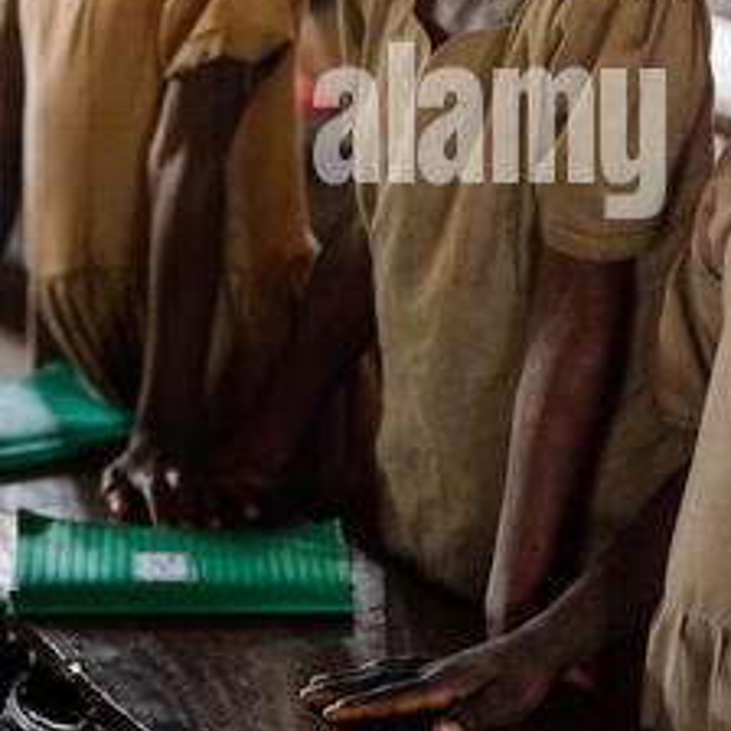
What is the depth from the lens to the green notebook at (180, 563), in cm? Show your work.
Edges: (10, 565), (352, 578)
True size across the view ~ 25.2 cm
Size in pixels = sqrt((352 - 10)**2 + (578 - 565)**2) = 342 px
Focal length ~ 2290 px
Distance from the camera = focal length * true size / size in pixels = 2290 * 25.2 / 342 = 168.7 cm
